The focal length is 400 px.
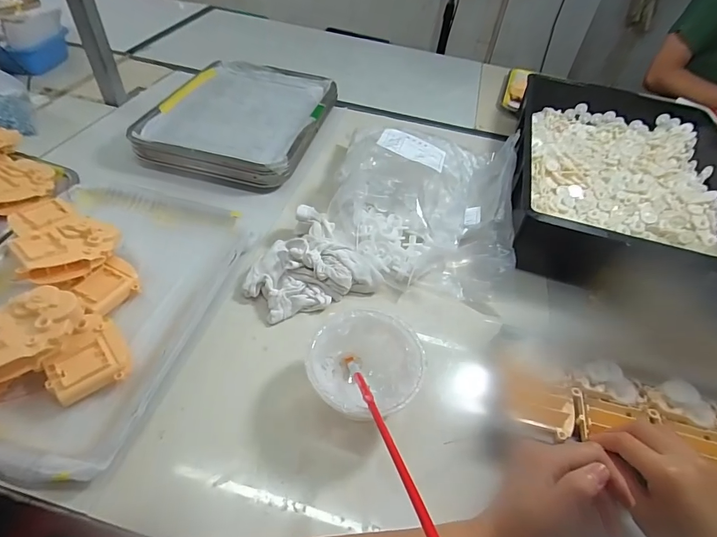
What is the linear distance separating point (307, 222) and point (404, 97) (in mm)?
548

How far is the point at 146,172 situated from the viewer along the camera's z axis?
63.9cm

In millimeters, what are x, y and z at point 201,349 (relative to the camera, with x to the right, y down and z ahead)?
(-172, 88, 442)

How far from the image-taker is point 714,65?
1.09 metres

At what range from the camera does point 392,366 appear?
1.372 feet

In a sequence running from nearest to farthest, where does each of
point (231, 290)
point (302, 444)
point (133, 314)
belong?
point (302, 444) < point (133, 314) < point (231, 290)

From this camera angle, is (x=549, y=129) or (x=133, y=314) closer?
(x=133, y=314)

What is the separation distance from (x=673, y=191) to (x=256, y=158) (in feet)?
2.29

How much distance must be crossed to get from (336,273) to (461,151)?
33.1cm

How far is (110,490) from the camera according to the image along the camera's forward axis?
1.142 feet

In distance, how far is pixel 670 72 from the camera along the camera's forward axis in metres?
1.13

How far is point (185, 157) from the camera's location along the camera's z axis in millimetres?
626

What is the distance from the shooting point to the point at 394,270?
0.54m

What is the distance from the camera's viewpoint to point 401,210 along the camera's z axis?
0.59m

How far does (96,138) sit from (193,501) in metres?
0.63

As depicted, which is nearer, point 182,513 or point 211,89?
point 182,513

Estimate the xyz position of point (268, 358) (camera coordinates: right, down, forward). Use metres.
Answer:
(-0.100, 0.099, 0.444)

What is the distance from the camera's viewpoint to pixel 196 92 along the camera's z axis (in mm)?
738

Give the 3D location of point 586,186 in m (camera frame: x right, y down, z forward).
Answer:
(0.380, -0.137, 0.670)

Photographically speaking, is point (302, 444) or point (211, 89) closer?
point (302, 444)

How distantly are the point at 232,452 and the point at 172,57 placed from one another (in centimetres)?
92.8

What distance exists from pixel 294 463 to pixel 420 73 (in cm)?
97.2

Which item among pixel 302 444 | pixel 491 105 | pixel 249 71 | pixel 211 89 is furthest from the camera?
pixel 491 105
